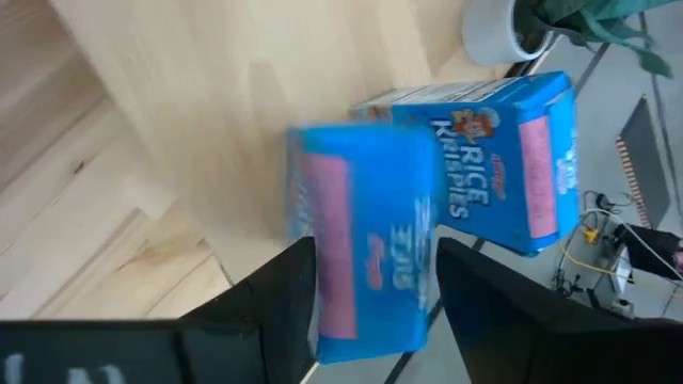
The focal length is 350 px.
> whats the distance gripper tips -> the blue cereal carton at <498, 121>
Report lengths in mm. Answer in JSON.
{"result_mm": 77}
